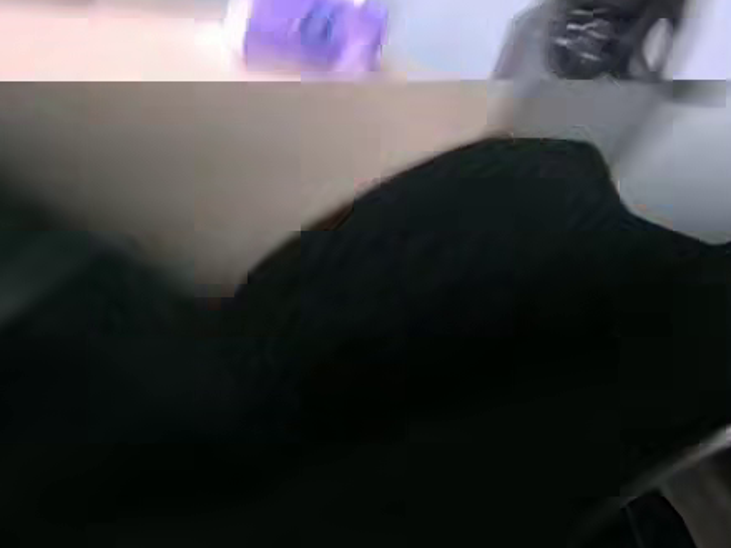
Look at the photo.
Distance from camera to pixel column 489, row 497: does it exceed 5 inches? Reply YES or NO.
NO
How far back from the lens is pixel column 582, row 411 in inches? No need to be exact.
3 inches.
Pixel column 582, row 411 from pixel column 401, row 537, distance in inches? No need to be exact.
Looks like 1 inch.
